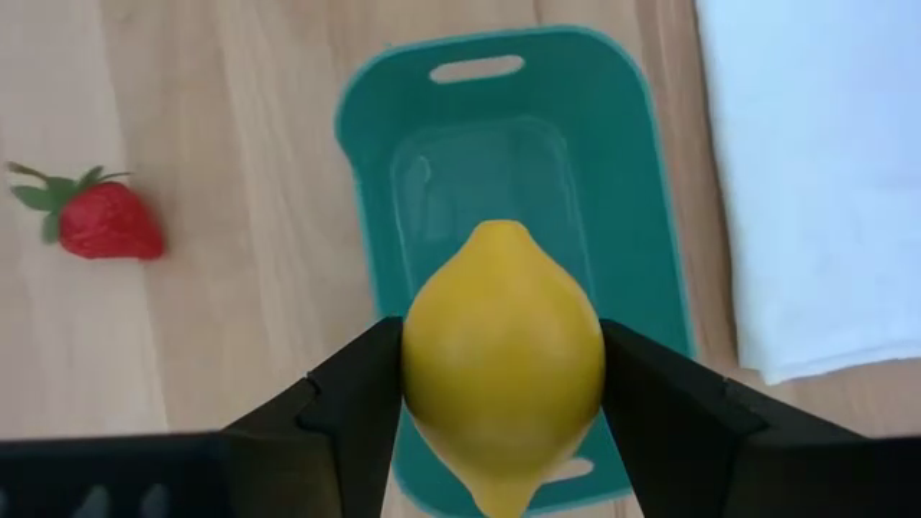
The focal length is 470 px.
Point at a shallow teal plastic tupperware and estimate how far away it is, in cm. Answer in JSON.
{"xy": [523, 144], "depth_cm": 20.5}
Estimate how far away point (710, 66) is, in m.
0.211
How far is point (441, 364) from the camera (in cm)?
8.5
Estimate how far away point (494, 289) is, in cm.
8.6
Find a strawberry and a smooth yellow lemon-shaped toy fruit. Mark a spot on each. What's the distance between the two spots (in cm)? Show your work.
Strawberry: pixel (101, 223), depth ≈ 17.3 cm
Smooth yellow lemon-shaped toy fruit: pixel (504, 344), depth ≈ 8.2 cm
Gap in the image plane ≈ 14.7 cm
Depth gap = 17.3 - 8.2 = 9.1 cm
Total distance = √(gap in the image plane² + depth gap²) = √(14.7² + 9.1²) = 17.3 cm
